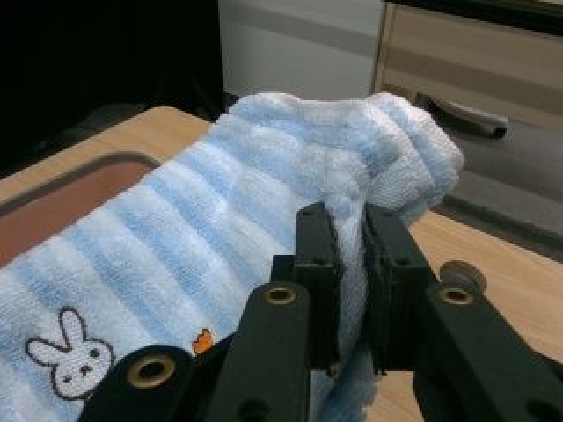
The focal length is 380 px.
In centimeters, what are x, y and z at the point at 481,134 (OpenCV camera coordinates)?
(92.4, -35.4, 169.6)

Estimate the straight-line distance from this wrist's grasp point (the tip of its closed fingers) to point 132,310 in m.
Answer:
0.07

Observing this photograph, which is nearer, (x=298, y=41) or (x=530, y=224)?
(x=530, y=224)

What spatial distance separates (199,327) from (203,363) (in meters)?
0.05

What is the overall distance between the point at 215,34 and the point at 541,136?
150.3cm

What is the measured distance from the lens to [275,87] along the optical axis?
1.62 meters

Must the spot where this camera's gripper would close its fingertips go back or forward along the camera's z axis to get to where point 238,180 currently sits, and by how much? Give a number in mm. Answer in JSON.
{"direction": "forward", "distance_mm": 55}

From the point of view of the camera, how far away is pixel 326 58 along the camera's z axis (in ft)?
4.67

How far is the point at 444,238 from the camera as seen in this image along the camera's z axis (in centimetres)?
43.5

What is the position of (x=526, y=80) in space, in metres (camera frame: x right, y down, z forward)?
(0.761, -0.407, 1.122)

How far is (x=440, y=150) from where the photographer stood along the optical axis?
125 mm

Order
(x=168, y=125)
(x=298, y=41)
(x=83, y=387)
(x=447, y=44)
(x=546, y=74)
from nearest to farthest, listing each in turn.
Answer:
(x=83, y=387)
(x=168, y=125)
(x=546, y=74)
(x=447, y=44)
(x=298, y=41)

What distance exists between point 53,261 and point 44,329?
0.02 m

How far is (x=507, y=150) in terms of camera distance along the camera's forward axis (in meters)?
1.60

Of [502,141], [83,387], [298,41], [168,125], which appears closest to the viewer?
[83,387]

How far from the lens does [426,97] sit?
192.6 centimetres

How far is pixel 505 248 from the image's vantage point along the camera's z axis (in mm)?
422

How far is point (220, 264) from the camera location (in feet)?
0.43

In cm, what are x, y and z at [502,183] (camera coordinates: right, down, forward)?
(86.6, -10.7, 143.2)

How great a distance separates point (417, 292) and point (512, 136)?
194.8 cm

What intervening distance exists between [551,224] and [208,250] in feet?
4.89

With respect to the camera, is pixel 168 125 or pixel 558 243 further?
pixel 558 243

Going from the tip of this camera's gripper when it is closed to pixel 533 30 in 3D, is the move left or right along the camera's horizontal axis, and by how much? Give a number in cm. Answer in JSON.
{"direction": "right", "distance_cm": 71.2}

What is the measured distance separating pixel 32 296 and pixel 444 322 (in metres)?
0.11

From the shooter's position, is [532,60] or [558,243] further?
[558,243]

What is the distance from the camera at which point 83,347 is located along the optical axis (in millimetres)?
110

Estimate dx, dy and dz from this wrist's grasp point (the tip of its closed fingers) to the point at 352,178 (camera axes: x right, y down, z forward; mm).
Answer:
(4, -16, 5)
